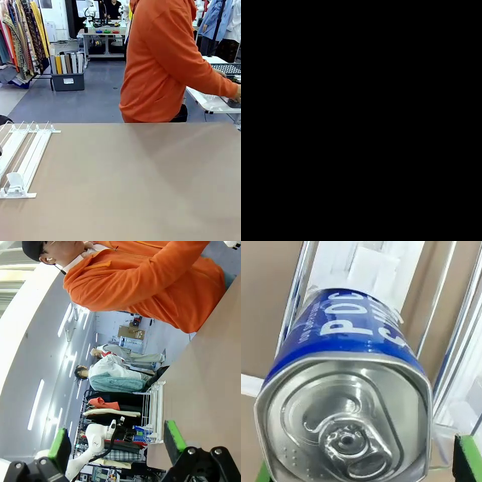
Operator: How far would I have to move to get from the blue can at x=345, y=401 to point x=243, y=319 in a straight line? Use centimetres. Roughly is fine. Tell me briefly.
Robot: Going straight from the blue can at x=345, y=401 to point x=243, y=319 covers 16 cm.
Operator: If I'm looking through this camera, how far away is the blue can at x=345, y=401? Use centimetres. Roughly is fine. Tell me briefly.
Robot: The camera sees the blue can at x=345, y=401 at a depth of 8 cm.
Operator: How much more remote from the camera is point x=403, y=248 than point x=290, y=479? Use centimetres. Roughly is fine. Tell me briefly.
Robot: In this image, point x=403, y=248 is behind point x=290, y=479 by roughly 11 cm.
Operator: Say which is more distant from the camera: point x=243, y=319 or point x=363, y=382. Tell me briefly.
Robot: Out of point x=243, y=319 and point x=363, y=382, the one further from the camera is point x=243, y=319.
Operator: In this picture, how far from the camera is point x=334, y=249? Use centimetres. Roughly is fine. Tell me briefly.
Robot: The camera is separated from point x=334, y=249 by 19 cm.
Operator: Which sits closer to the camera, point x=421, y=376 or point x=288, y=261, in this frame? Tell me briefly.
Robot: Weighing point x=421, y=376 against point x=288, y=261 for camera distance, the nearer is point x=421, y=376.
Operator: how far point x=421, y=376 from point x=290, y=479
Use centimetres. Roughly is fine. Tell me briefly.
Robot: Measured point to point, point x=421, y=376 and point x=290, y=479 are 5 cm apart.
